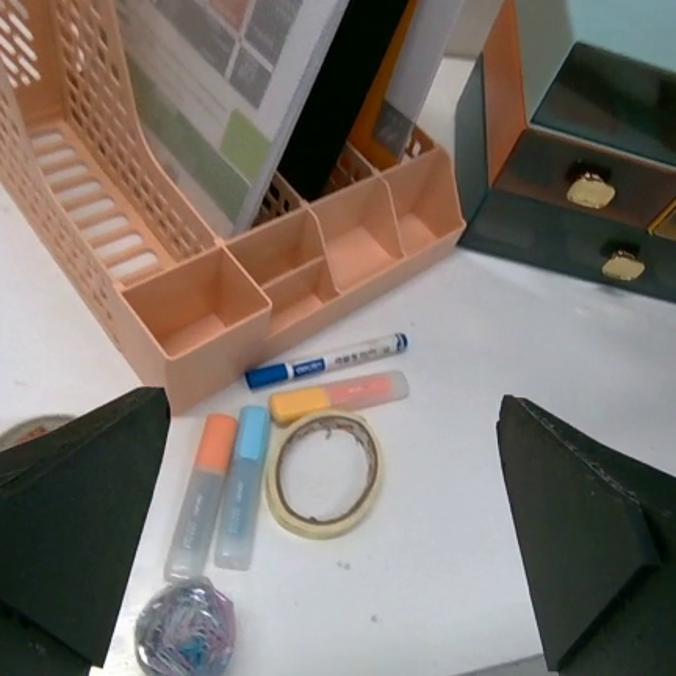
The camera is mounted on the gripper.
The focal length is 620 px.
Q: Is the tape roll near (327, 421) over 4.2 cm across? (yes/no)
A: Yes.
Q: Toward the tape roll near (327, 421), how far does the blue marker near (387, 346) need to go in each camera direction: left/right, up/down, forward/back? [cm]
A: 4.9 cm left, 5.8 cm down, 4.7 cm back.
